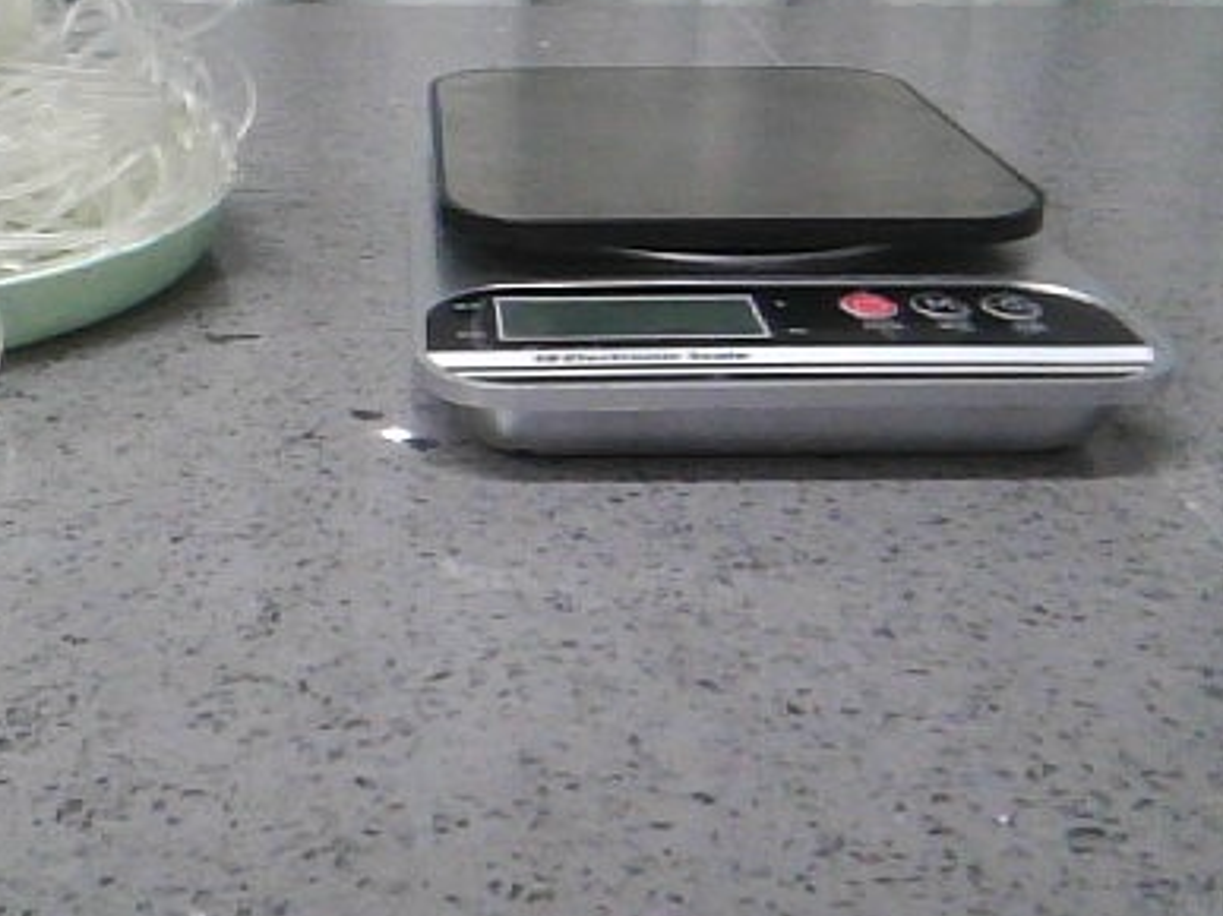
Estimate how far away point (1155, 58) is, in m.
0.838
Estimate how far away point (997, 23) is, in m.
0.765
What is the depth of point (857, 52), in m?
0.833
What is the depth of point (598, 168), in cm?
84.6
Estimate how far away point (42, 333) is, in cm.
34.9
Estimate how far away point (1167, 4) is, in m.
0.822
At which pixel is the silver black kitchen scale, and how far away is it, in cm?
(665, 260), 34.7 cm
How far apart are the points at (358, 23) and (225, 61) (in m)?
0.101
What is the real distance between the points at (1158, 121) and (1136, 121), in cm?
1.2
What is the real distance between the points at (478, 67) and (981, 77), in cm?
25.1
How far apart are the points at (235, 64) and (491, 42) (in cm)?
12.8
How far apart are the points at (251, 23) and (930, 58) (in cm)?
36.1
